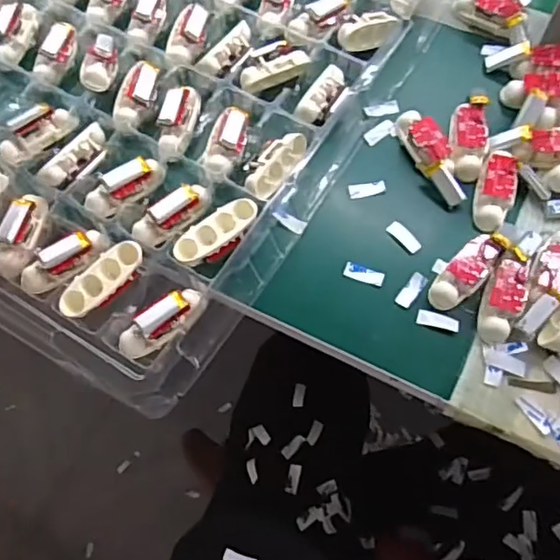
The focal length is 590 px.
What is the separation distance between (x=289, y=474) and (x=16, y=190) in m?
0.336

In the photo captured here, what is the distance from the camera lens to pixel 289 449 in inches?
21.70

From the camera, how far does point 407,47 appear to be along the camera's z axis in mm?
474

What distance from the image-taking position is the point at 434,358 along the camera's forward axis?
39.6cm

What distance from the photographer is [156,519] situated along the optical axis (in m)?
1.040

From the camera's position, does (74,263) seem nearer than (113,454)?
Yes

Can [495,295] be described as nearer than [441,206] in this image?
Yes

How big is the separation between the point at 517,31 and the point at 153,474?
0.918m

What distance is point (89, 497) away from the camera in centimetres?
106.5

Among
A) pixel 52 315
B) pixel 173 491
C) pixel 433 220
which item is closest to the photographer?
pixel 52 315

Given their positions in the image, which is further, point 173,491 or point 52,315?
point 173,491

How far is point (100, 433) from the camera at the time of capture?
1103mm

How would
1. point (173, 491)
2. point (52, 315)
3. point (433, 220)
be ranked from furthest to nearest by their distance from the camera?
point (173, 491) → point (433, 220) → point (52, 315)

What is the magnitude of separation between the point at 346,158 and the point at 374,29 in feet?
0.364

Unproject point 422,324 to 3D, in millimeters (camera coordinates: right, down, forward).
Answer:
(97, 31, 404)

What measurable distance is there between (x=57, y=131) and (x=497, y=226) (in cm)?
33.7

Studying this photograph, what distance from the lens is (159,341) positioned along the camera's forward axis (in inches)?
15.59

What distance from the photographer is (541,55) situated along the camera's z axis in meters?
0.463

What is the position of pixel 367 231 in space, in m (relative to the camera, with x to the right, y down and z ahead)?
(0.063, -0.035, 0.432)

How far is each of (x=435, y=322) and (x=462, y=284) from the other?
31 millimetres

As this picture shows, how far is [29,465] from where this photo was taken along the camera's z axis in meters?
1.085

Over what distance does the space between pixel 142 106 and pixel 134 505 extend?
828 millimetres

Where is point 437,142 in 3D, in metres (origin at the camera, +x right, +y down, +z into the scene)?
(0.115, -0.101, 0.435)
